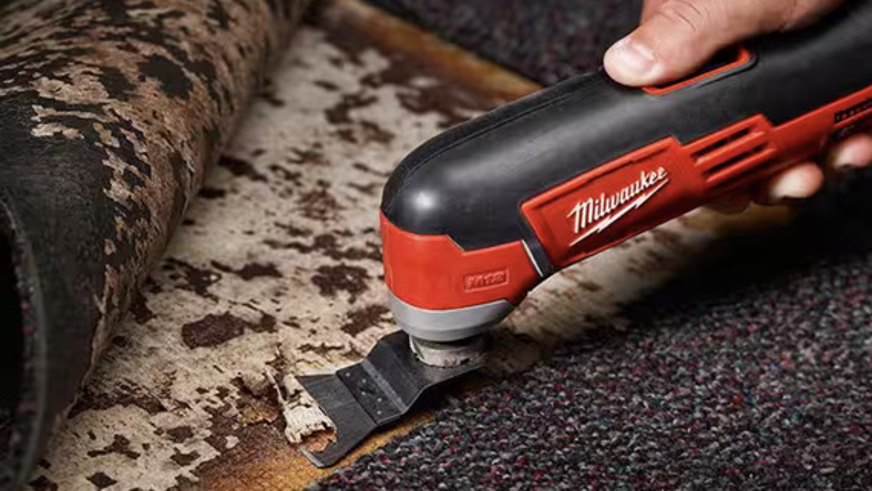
Input: what's the real distance the surface at <506, 381> to the power tool at <668, 149>
1: 10 centimeters
2: 18 centimeters
Output: 1
Input: Could you tell me how far apart the tool head at <383, 387> and the surface at <132, 42> really are?
1: 29 centimeters
2: 46 centimeters
3: 18 centimeters
Output: 3
Input: Depth to the tool head at <383, 387>, please.
1: 31 centimeters
2: 63 centimeters
Output: 2
Input: Does the surface at <304, 189> lie farther from the camera than the power tool at <668, 149>?
1: No
2: Yes
Output: 2
